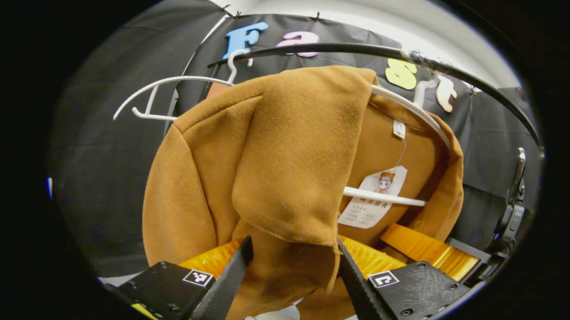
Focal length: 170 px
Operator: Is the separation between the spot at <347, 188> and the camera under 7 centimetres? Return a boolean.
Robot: False
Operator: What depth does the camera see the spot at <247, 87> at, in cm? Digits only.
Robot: 9.3
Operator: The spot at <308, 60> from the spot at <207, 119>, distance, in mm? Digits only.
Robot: 759
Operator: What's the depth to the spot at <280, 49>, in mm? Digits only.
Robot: 194
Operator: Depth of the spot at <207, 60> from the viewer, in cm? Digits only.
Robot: 70.8
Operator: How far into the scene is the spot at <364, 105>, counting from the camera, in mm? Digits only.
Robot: 78
